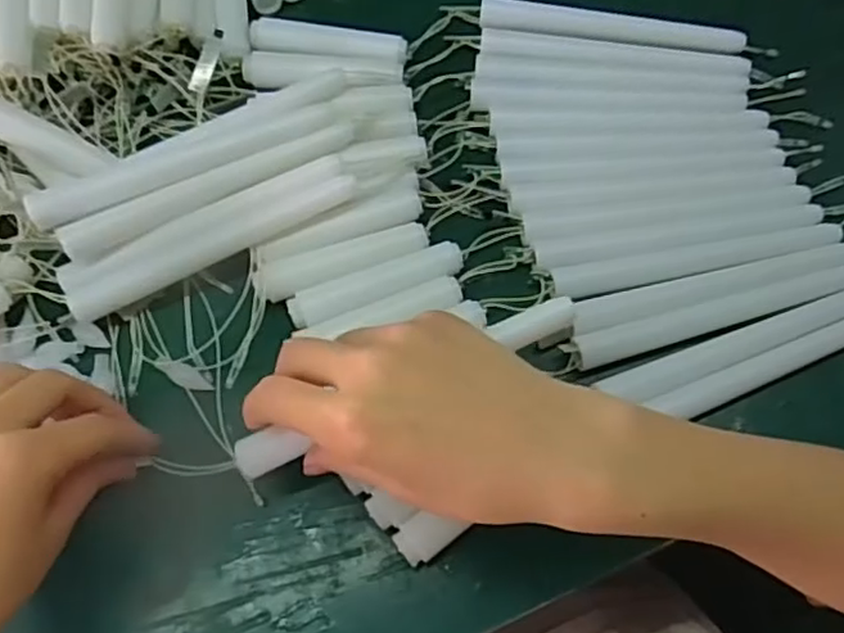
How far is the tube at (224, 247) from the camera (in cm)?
36.4
